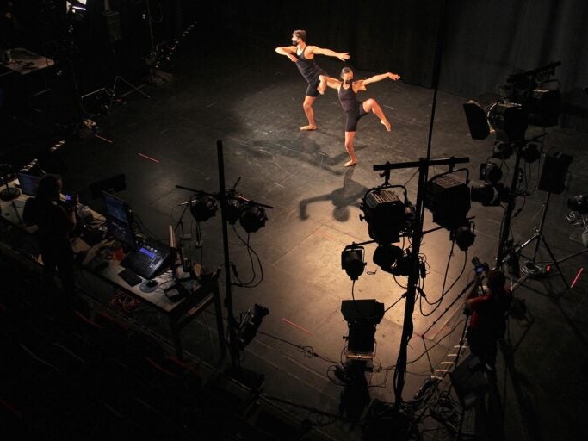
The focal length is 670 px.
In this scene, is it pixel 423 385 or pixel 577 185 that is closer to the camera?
pixel 423 385

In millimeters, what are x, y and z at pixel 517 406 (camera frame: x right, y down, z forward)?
(1979, 1648, 5939)

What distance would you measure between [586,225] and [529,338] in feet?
7.13

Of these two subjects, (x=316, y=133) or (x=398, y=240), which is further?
(x=316, y=133)

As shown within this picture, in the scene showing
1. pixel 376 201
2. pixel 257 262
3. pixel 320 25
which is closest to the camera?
pixel 376 201

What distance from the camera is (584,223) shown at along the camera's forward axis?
809 centimetres

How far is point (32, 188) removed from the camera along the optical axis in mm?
6947

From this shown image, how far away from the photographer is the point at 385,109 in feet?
36.5

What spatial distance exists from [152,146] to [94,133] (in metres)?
1.07

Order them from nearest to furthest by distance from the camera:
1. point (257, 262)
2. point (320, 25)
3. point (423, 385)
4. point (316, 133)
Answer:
point (423, 385)
point (257, 262)
point (316, 133)
point (320, 25)

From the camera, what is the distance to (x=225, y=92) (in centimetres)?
1179

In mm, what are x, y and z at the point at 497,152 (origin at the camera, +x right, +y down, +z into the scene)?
(1986, -669, 6568)

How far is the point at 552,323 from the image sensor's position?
682 cm

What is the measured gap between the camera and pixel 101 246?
6.55 meters

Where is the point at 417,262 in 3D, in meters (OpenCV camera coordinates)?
(0.87, 0.30, 4.75)

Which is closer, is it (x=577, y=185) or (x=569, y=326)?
(x=569, y=326)

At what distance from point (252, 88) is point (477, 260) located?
686 cm

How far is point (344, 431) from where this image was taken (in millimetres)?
5746

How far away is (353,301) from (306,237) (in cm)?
235

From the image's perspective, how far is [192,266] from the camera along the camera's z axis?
6156 mm

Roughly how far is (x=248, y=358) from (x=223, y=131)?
4.95 meters

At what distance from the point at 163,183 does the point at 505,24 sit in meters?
5.91

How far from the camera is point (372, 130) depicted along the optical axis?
10516 mm
